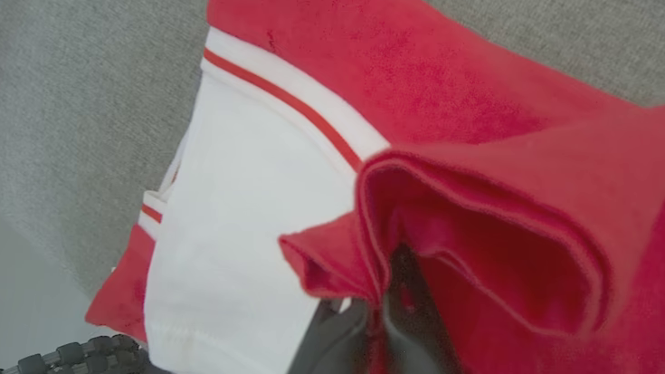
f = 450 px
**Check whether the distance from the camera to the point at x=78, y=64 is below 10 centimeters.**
no

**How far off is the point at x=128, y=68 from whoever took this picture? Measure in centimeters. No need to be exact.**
around 20 centimeters

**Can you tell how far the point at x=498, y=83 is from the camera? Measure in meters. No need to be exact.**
around 0.14 meters

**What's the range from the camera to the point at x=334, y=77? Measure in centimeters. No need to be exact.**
around 16 centimeters

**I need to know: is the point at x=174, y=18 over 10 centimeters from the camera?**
yes

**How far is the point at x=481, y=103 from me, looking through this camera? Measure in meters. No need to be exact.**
around 0.14 meters

